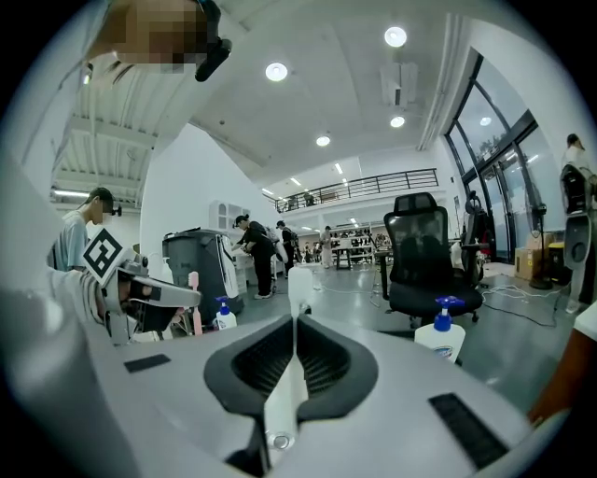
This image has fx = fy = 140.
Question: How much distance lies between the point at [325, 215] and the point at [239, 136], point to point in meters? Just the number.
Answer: 4.82

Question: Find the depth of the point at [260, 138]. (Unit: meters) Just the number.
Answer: 4.88

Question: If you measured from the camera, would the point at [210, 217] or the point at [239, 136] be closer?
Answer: point at [210, 217]

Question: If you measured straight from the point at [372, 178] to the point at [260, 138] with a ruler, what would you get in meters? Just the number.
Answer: 4.91

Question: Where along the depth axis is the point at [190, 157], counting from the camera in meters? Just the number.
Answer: 2.03

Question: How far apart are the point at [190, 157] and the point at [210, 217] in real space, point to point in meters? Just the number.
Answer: 1.24

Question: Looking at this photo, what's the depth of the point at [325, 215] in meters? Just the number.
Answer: 5.88

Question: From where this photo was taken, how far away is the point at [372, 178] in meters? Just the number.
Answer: 5.17

